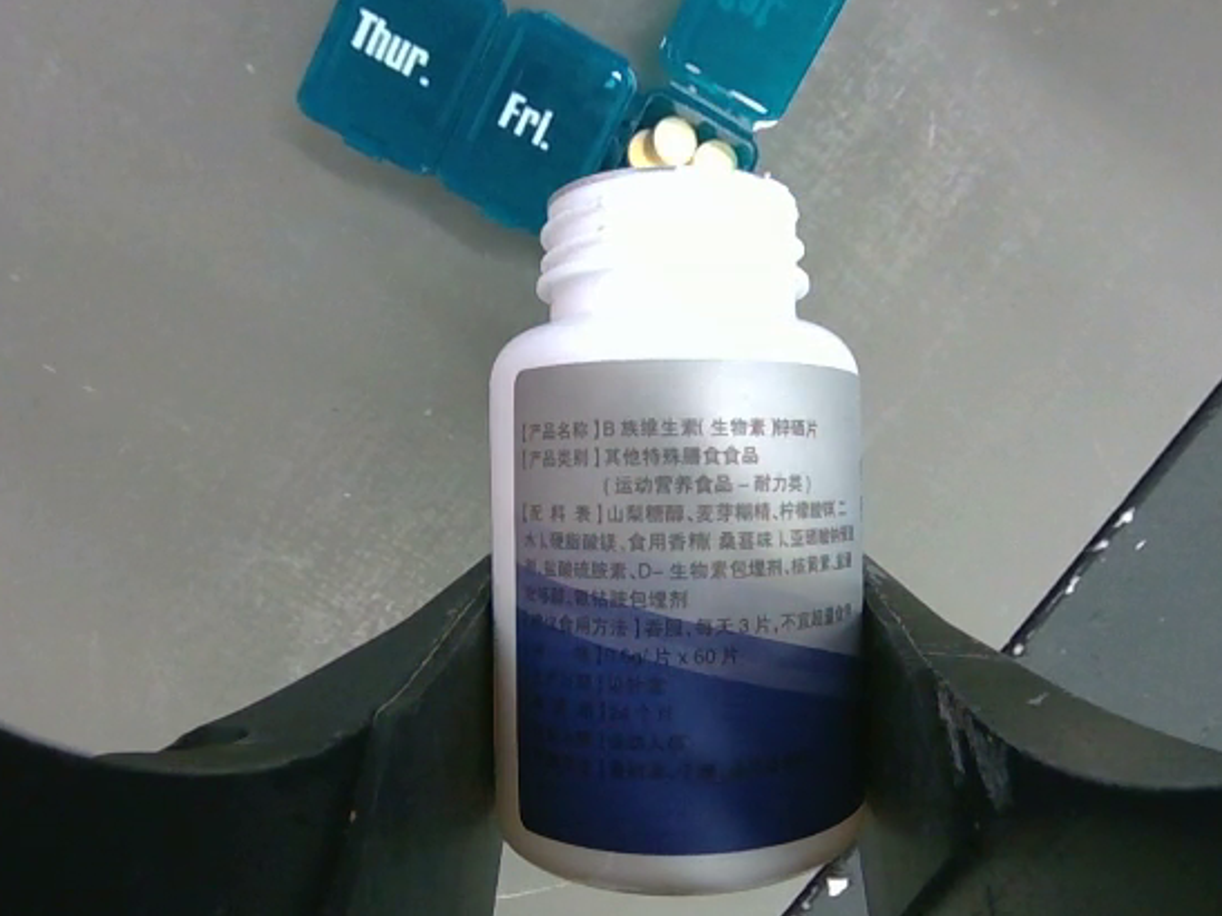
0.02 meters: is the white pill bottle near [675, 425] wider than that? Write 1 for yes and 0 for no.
1

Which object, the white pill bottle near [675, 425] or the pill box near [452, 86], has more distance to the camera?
pill box

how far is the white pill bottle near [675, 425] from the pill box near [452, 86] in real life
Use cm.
10.9

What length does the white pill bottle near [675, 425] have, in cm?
8.4

